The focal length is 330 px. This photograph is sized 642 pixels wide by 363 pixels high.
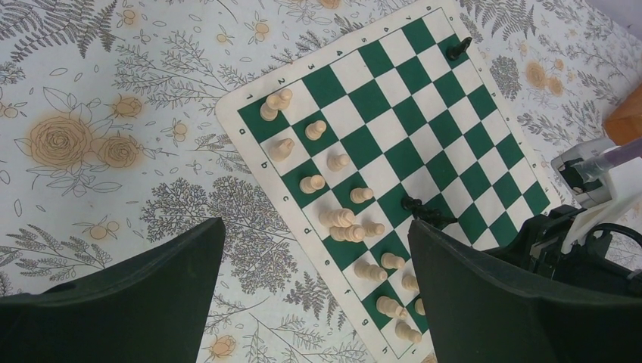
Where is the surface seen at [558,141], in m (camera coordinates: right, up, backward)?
(0.334, 0.062, -0.456)

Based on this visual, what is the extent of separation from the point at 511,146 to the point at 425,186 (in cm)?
15.2

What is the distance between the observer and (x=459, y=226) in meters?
0.375

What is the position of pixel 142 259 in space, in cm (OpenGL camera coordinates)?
(-5.2, -2.2, -9.4)

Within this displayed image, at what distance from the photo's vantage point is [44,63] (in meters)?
0.256

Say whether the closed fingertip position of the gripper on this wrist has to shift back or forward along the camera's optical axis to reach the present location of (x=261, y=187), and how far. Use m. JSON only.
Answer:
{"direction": "forward", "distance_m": 0.155}

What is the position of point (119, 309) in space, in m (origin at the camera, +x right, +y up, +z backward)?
(-0.045, -0.027, -0.071)

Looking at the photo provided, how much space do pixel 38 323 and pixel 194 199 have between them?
0.794 ft

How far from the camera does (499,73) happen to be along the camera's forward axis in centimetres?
43.1

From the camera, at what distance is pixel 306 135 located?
1.059 ft

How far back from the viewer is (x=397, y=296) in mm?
340

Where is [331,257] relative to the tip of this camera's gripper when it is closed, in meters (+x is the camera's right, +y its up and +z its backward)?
(0.011, -0.052, -0.171)

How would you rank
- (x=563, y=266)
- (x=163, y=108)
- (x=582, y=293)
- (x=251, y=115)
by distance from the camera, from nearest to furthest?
(x=582, y=293) → (x=563, y=266) → (x=163, y=108) → (x=251, y=115)

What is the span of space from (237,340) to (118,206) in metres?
0.152

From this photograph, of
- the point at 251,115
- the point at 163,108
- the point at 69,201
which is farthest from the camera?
the point at 251,115

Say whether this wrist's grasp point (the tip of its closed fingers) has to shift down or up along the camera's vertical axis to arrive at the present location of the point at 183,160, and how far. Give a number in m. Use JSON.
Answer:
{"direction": "up", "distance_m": 0.041}

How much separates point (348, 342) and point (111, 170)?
0.264 m

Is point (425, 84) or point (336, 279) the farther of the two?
point (425, 84)

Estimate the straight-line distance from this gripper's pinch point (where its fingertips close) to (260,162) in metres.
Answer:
0.171

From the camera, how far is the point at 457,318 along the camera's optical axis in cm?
9.8

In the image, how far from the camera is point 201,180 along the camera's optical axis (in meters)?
0.287

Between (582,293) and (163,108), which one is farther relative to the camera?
(163,108)

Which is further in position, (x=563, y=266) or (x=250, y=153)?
(x=250, y=153)

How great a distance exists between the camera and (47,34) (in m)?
0.259

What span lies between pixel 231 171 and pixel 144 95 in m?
0.097

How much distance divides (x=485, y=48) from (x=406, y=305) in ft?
1.133

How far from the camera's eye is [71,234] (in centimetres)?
25.0
